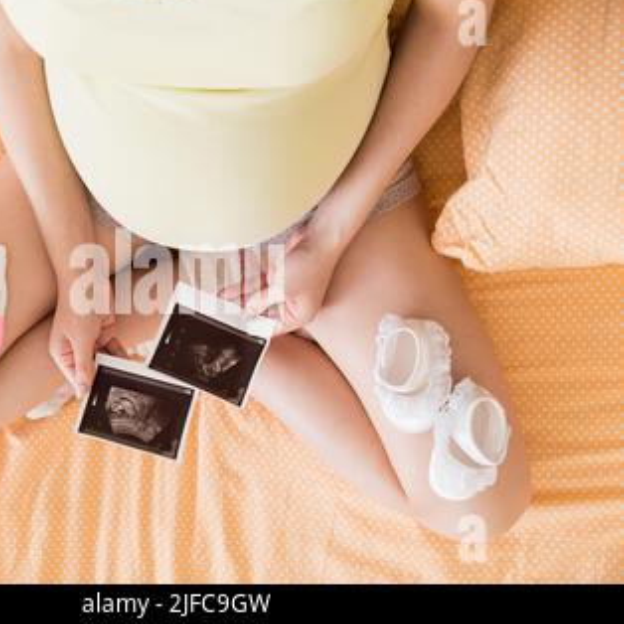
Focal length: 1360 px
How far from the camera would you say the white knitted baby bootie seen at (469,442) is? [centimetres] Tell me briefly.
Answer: About 129 cm.
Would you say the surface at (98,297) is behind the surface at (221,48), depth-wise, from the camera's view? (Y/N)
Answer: Y.
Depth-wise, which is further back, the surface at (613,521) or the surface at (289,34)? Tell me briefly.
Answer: I'd go with the surface at (613,521).
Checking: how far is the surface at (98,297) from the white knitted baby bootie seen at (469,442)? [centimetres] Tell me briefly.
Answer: Roughly 40 cm.
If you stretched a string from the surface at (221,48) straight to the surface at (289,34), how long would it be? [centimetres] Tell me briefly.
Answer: They're about 5 cm apart.
